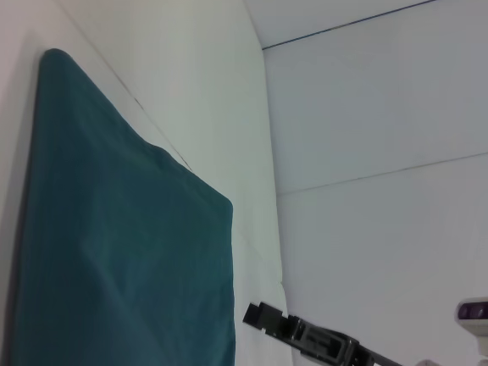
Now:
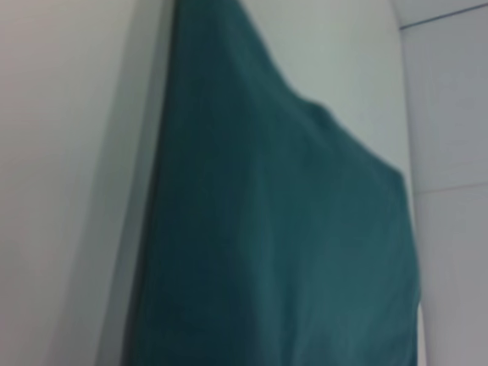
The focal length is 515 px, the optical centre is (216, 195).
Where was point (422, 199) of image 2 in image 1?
[285, 198]
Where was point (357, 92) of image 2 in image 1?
[216, 122]
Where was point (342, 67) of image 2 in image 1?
[200, 104]
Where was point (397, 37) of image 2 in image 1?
[261, 56]
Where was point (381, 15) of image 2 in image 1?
[241, 45]
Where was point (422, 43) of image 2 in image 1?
[281, 62]
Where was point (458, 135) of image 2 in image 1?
[311, 142]
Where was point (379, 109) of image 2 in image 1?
[240, 130]
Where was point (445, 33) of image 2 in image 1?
[299, 54]
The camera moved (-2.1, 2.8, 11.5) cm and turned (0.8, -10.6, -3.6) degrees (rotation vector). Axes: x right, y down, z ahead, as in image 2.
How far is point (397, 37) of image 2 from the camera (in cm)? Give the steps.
Same point in image 1: (261, 56)
Lens distortion: small
With the camera's turn undone = (261, 56) rotated by (-0.8, 10.6, 3.6) degrees = (368, 65)
Disparity in x = 368 - 397 = -29 px
Pixels from centre = 368 - 216 = 152 px
Depth = (focal length × move right - pixels from centre × move ahead) / disparity = (515 × (-2.1) - 152 × 11.5) / (-29) = (-1081.5 - 1748) / (-29) = -2829.5 / (-29) = 97.6 cm
